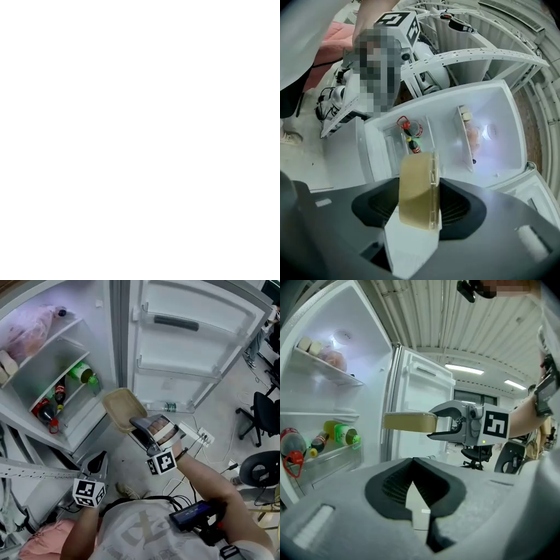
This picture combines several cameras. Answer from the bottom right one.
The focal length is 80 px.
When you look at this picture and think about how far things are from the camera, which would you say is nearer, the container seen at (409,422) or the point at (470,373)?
The container seen at (409,422) is closer to the camera.
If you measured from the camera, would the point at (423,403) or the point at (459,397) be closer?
The point at (423,403) is nearer.
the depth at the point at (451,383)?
The point at (451,383) sits about 55.8 cm away.
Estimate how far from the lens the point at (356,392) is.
It's about 41.5 cm away.
